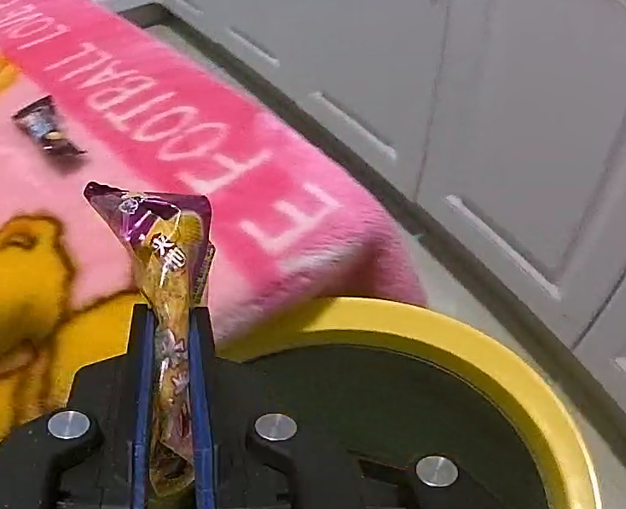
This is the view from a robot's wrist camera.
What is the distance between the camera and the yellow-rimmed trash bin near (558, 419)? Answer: 9.9 inches
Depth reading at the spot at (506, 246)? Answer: 31.6 inches
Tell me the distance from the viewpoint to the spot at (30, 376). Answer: 7.8 inches
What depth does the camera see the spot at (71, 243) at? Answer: 9.9 inches
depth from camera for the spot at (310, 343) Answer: 11.6 inches
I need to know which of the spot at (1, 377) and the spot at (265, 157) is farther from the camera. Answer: the spot at (265, 157)
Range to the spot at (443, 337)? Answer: 11.3 inches
